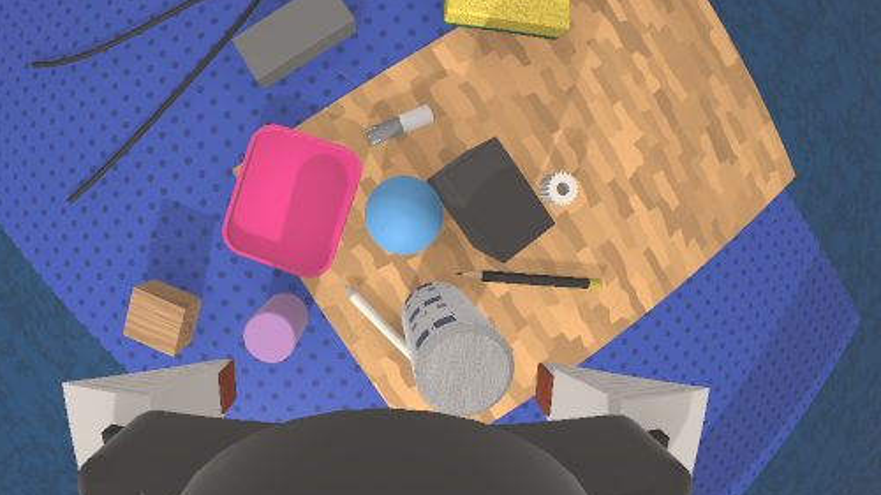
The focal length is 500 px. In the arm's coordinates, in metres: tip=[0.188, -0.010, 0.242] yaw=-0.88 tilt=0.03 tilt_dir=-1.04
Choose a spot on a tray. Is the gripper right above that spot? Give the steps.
Tray: at (291, 201)
Where the gripper would land: (379, 278)
Gap right in the picture ≈ -0.067 m
Gap up in the picture ≈ 0.058 m
Picture right, in the arm's axes = (cos(yaw), sin(yaw)) = (cos(-0.88), sin(-0.88)) = (0.637, -0.771)
Picture up, in the arm's axes = (-sin(yaw), cos(yaw)) = (0.771, 0.637)
Move = gap right × picture right + gap up × picture up = -0.067 × (0.637, -0.771) + 0.058 × (0.771, 0.637) = (0.002, 0.089) m
Goal = tip + move = (0.188, -0.010) + (0.002, 0.089) = (0.190, 0.079) m
Distance to move = √(0.002² + 0.089²) = 0.089 m
Lined up (within 0.02 m)? 0.089 ≥ 0.02, so no
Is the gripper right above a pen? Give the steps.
Pen: at (377, 319)
Where the gripper would land: (379, 278)
Gap right in the picture ≈ -0.001 m
Gap up in the picture ≈ -0.031 m
Picture right, in the arm's axes = (cos(yaw), sin(yaw)) = (cos(-0.88), sin(-0.88)) = (0.637, -0.771)
Picture up, in the arm's axes = (-sin(yaw), cos(yaw)) = (0.771, 0.637)
Move = gap right × picture right + gap up × picture up = -0.001 × (0.637, -0.771) + (-0.031) × (0.771, 0.637) = (-0.025, -0.019) m
Goal = tip + move = (0.188, -0.010) + (-0.025, -0.019) = (0.163, -0.029) m
Distance to move = √((-0.025)² + (-0.019)²) = 0.031 m
Lined up (within 0.02 m)? 0.031 ≥ 0.02, so no
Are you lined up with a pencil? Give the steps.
Pencil: at (534, 279)
Where the gripper would land: (379, 278)
Gap right in the picture ≈ 0.119 m
Gap up in the picture ≈ -0.001 m
Picture right, in the arm's axes = (cos(yaw), sin(yaw)) = (cos(-0.88), sin(-0.88)) = (0.637, -0.771)
Picture up, in the arm's axes = (-sin(yaw), cos(yaw)) = (0.771, 0.637)
Move = gap right × picture right + gap up × picture up = 0.119 × (0.637, -0.771) + (-0.001) × (0.771, 0.637) = (0.075, -0.092) m
Goal = tip + move = (0.188, -0.010) + (0.075, -0.092) = (0.263, -0.102) m
Distance to move = √(0.075² + (-0.092)²) = 0.119 m
Lined up (within 0.02 m)? 0.119 ≥ 0.02, so no
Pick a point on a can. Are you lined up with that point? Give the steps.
Can: at (455, 351)
Where the gripper would land: (379, 278)
Gap right in the picture ≈ 0.037 m
Gap up in the picture ≈ -0.016 m
Picture right, in the arm's axes = (cos(yaw), sin(yaw)) = (cos(-0.88), sin(-0.88)) = (0.637, -0.771)
Picture up, in the arm's axes = (-sin(yaw), cos(yaw)) = (0.771, 0.637)
Move = gap right × picture right + gap up × picture up = 0.037 × (0.637, -0.771) + (-0.016) × (0.771, 0.637) = (0.011, -0.039) m
Goal = tip + move = (0.188, -0.010) + (0.011, -0.039) = (0.199, -0.049) m
Distance to move = √(0.011² + (-0.039)²) = 0.041 m
Lined up (within 0.02 m)? 0.041 ≥ 0.02, so no
